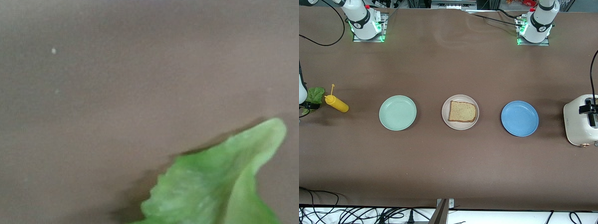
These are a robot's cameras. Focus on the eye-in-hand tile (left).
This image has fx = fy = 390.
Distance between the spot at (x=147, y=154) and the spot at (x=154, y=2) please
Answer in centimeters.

About 5.3 cm

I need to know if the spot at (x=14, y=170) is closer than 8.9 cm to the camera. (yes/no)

No

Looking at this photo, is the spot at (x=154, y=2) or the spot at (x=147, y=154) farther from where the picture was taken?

The spot at (x=147, y=154)

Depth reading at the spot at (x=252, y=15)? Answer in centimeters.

About 12.0 cm

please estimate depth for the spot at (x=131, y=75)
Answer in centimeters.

About 13.1 cm

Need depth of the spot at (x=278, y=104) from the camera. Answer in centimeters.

About 13.1 cm

